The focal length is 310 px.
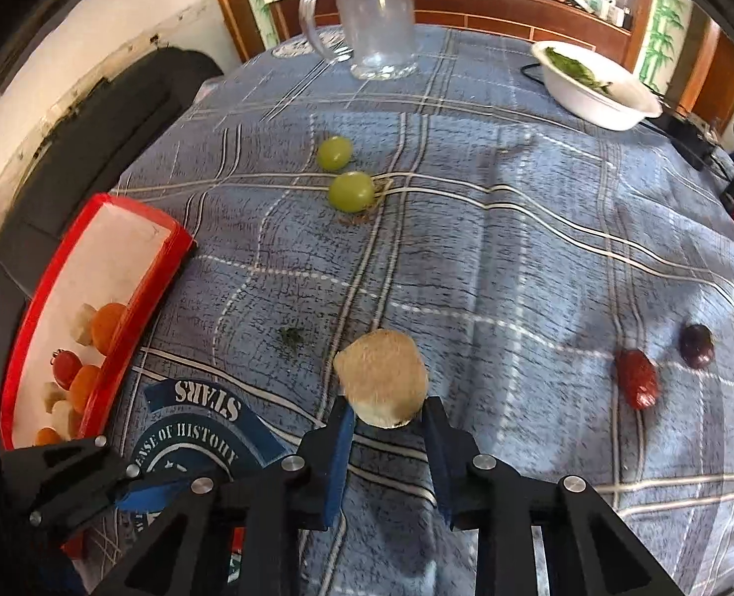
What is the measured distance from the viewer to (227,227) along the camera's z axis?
0.20 metres

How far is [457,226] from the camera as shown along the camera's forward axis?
0.544 ft

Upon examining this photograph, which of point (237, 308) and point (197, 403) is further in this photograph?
point (237, 308)

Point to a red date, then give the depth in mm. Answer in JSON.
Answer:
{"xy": [637, 379], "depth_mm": 103}

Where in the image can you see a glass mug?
[378,29]

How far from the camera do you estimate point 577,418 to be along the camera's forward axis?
113 mm

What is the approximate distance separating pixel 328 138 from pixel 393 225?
99mm

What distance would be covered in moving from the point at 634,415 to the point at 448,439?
0.379 ft

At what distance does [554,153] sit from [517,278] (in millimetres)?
115

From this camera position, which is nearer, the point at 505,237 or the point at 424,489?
the point at 424,489

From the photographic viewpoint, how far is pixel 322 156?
0.20 meters

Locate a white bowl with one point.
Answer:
(595, 91)

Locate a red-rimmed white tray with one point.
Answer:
[99,292]

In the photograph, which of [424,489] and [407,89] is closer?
[424,489]

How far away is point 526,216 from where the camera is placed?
0.16 m

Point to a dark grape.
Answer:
(697, 345)

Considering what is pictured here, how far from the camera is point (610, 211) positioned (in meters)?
0.16

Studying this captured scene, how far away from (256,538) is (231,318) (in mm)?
133

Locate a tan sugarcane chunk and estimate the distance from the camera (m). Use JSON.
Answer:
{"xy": [381, 378], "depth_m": 0.099}

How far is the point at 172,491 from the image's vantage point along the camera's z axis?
0.10m

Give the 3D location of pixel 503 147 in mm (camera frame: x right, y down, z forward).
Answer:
(91, -106, 177)

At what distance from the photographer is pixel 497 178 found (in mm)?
170

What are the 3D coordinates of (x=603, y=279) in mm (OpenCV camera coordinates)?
(137, -14, 140)
